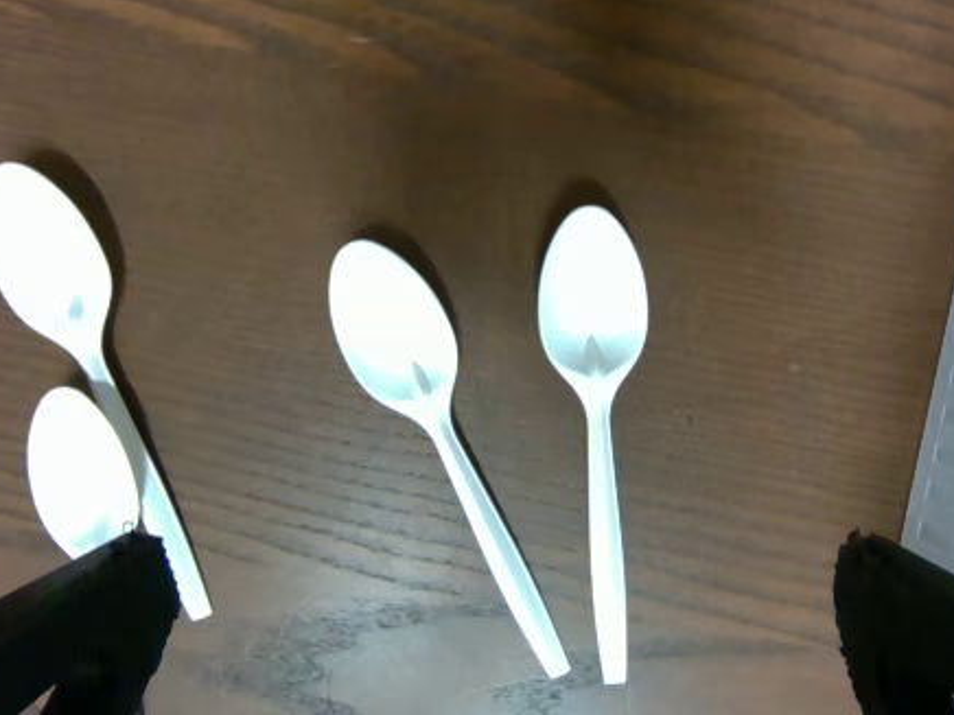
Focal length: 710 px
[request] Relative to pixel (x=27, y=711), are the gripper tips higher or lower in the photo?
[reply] Higher.
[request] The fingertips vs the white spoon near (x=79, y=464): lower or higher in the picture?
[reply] Lower.
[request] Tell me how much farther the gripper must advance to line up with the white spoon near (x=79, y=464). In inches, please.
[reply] Approx. 4.8 inches.
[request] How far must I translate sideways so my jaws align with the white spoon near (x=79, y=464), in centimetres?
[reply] Left: 14.1 centimetres.
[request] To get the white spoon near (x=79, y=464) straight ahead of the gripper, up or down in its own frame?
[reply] Down.
